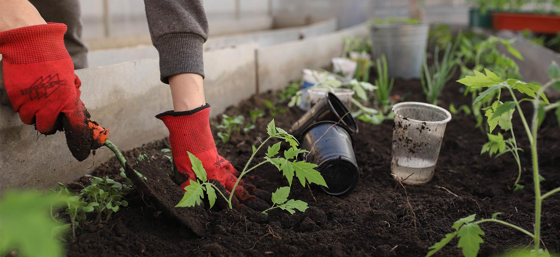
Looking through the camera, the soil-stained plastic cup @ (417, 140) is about 88 cm away.
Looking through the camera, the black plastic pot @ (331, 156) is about 83 cm away.
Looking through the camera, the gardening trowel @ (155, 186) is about 72 cm away.
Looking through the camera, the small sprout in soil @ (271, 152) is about 70 cm away.
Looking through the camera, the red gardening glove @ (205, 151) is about 80 cm away.
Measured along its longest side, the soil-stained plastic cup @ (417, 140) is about 14 cm.
